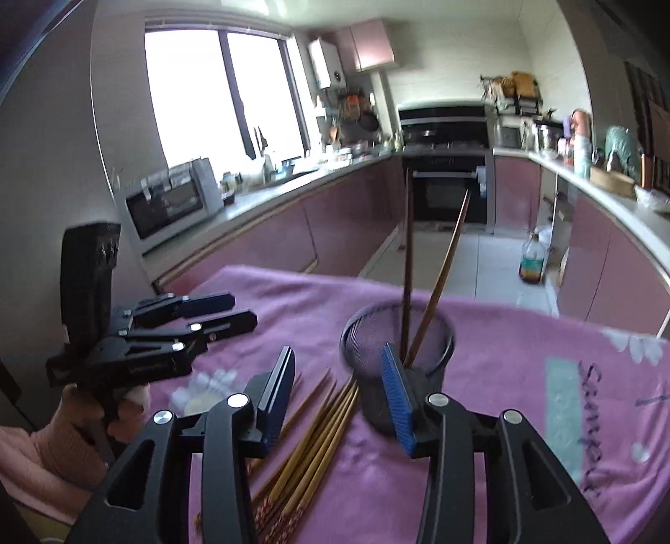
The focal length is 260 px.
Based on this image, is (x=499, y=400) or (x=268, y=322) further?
(x=268, y=322)

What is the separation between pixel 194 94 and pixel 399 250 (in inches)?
76.50

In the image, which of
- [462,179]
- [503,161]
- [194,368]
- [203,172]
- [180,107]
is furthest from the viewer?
[462,179]

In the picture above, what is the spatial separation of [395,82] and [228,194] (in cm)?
221.6

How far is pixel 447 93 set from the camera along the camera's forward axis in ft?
5.91

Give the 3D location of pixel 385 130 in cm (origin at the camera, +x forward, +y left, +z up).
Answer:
(230.1, -51.8, 167.9)

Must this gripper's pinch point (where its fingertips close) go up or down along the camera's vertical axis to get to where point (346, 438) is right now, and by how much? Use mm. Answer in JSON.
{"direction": "down", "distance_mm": 104}

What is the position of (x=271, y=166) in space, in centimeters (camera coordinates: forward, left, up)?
(150.1, 41.8, 79.9)

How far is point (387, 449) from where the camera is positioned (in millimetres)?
196

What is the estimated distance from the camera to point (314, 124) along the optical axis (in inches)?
76.64

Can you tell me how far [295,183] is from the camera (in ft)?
3.71

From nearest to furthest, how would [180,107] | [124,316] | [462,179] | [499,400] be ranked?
[124,316]
[499,400]
[180,107]
[462,179]

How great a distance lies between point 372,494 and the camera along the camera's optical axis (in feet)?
0.53

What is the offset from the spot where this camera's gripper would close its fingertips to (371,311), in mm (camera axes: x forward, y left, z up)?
(92, -29, 18)

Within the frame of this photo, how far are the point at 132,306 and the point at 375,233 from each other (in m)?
1.85

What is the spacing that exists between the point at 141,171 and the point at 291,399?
4.117 ft

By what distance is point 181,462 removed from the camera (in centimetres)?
5.5

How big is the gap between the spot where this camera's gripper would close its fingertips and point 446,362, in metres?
0.08

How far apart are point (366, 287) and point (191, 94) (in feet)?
5.42

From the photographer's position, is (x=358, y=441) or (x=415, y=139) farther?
(x=415, y=139)

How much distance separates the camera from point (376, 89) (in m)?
2.05

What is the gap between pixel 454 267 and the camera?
1690 mm

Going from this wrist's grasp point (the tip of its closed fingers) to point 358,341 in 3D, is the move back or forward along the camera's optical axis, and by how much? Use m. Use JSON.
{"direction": "forward", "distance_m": 0.081}

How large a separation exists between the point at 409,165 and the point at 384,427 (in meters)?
2.22

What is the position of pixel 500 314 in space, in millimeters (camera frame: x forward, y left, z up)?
(284, -213, -32)

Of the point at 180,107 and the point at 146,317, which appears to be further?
the point at 180,107

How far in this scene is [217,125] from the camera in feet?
4.22
